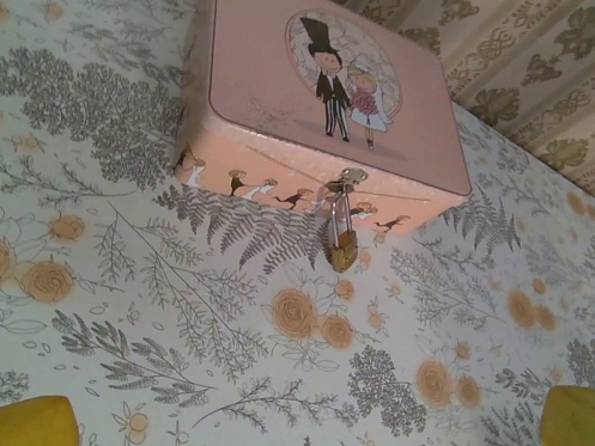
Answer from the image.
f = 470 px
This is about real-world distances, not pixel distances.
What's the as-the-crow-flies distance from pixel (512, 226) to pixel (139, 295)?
~0.461 meters
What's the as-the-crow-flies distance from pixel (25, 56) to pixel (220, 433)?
~0.308 meters
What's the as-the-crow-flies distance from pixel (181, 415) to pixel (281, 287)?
~0.124 meters
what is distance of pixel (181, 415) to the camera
~0.293 meters
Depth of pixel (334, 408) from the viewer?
~0.347 meters
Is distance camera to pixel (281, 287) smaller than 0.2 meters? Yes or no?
no
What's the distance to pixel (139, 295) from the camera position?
~0.314 meters
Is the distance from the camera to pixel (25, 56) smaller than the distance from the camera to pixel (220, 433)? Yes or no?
no
